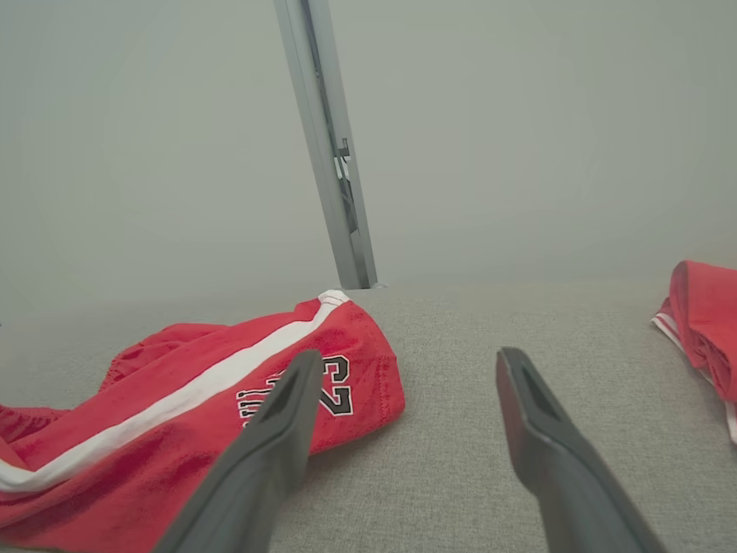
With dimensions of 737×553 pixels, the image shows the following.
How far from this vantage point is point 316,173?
0.763 meters

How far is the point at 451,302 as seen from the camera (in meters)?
0.421

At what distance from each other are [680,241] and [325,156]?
1.925 feet

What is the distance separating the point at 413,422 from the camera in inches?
10.30

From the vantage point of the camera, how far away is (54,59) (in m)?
0.793

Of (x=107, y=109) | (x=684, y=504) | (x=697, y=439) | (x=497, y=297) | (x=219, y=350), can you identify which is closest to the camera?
(x=684, y=504)

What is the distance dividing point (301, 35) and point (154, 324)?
478mm

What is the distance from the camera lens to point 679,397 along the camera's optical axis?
0.789 feet

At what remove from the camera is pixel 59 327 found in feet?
1.811

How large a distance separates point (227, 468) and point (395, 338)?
299 millimetres

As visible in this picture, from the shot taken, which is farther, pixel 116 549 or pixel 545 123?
pixel 545 123

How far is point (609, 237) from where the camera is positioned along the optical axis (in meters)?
0.668

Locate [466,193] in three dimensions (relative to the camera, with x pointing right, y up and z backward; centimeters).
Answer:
(16.0, 13.4, -71.0)

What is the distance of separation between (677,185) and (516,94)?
0.906 ft

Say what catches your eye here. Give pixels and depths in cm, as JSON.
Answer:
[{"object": "garment", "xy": [132, 448], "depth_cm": 21.8}]

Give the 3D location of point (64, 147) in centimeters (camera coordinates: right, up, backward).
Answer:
(-56.5, 23.8, -86.2)

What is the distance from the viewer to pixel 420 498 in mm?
210

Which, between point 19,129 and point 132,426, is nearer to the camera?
point 132,426
